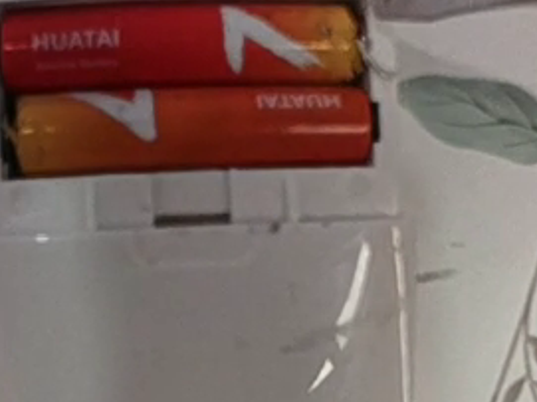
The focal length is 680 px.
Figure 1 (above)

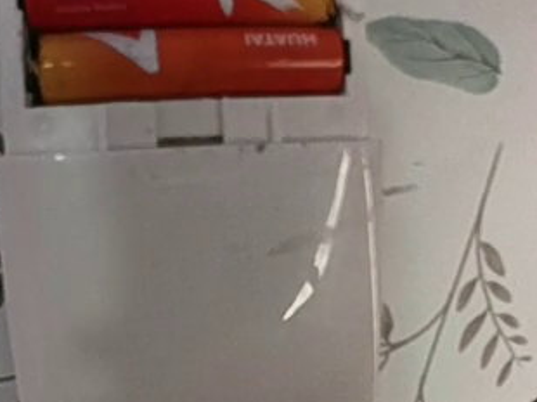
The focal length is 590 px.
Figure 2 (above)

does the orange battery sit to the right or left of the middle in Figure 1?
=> left
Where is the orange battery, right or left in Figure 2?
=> left
